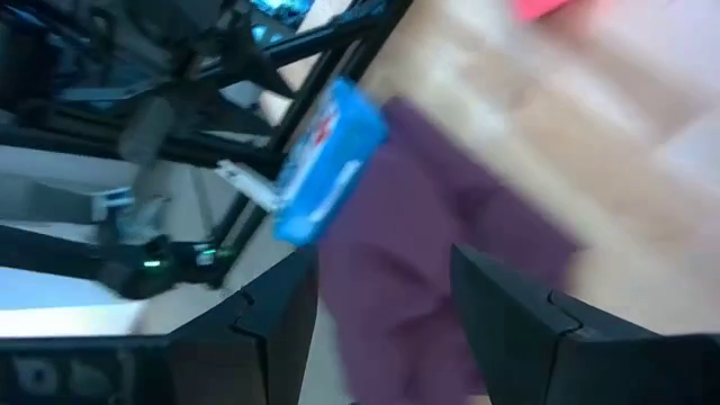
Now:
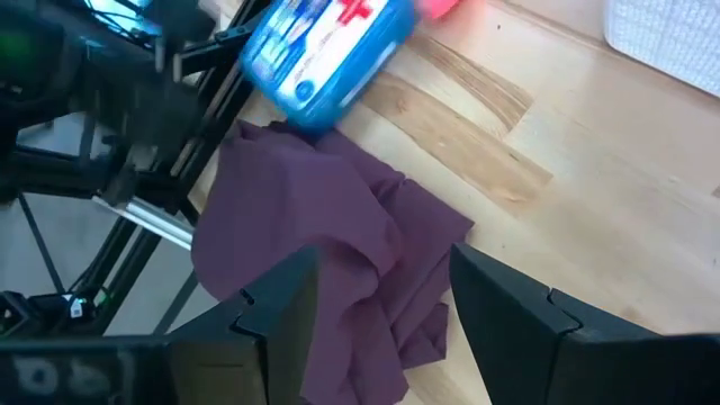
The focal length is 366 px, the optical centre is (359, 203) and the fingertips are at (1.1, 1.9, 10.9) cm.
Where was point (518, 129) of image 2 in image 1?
[678, 139]
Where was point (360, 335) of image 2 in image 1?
[424, 346]
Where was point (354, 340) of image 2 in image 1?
[417, 349]
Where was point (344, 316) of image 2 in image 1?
[400, 326]
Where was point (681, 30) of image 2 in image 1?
out of view
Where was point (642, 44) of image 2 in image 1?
out of view
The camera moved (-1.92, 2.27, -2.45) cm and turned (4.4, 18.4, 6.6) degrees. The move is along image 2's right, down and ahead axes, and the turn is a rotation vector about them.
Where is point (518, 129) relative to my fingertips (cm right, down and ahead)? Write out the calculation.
Same point in image 1: (678, 139)
Lens distortion: small
Corrected for the turn = (678, 139) rotated by (-4.4, -18.4, -6.6) degrees = (504, 153)
Disparity in y = 153 − 129 = 24 px
Pixels from centre = 153 − 203 = -50 px
Depth = (focal length × move down − pixels from centre × move ahead) / disparity = (366 × 2.27 − (-50) × (-2.45)) / 24 = (830.82 − 122.5) / 24 = 708.32 / 24 = 29.5 cm
Right of the camera = (x − centre x) × depth / focal length = (518 − 359) × 29.5 / 366 = 12.8 cm
Down from the camera = (y − centre y) × depth / focal length = (129 − 203) × 29.5 / 366 = -6.0 cm
From the fingertips = (right, down, depth) − fingertips = (12.8, -6.0, 29.5) − (1.1, 1.9, 10.9) = (11.7, -7.9, 18.6) cm
Between the fingers? no
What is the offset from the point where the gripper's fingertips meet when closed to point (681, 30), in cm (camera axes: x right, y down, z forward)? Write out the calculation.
Same point in image 1: out of view, so can't triangulate
Depth ≈ 23.1 cm
Right of the camera ≈ 20.6 cm
Down from the camera ≈ -11.0 cm
From the fingertips = (right, down, depth) − fingertips = (20.6, -11.0, 23.1) − (1.1, 1.9, 10.9) = (19.5, -12.9, 12.2) cm
Between the fingers? no
